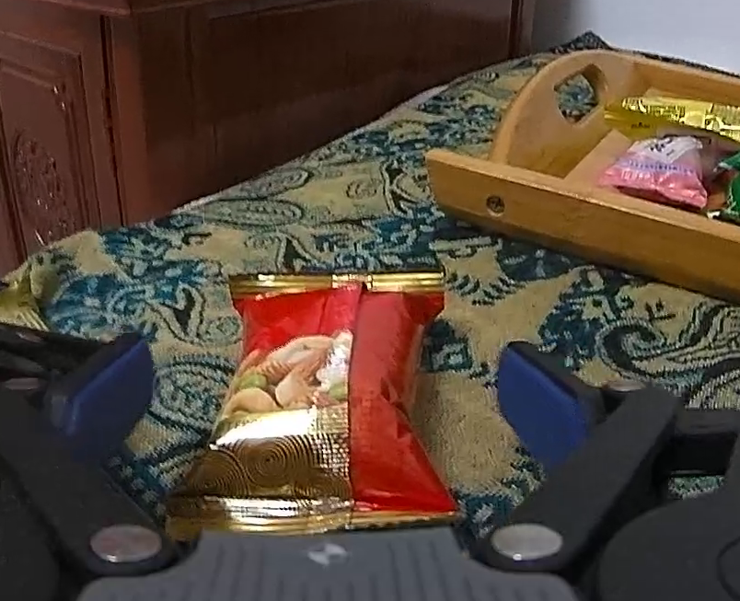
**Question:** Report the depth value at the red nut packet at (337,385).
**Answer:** 13.9 cm

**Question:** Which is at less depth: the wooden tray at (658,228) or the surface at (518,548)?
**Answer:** The surface at (518,548)

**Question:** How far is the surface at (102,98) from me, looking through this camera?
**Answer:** 34.2 cm

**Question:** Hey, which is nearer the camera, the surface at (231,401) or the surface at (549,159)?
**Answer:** The surface at (231,401)

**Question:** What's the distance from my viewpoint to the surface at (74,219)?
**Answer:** 43.7 cm

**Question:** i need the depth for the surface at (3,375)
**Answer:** 12.4 cm

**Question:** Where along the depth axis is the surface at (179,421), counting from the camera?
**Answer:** 19.0 cm

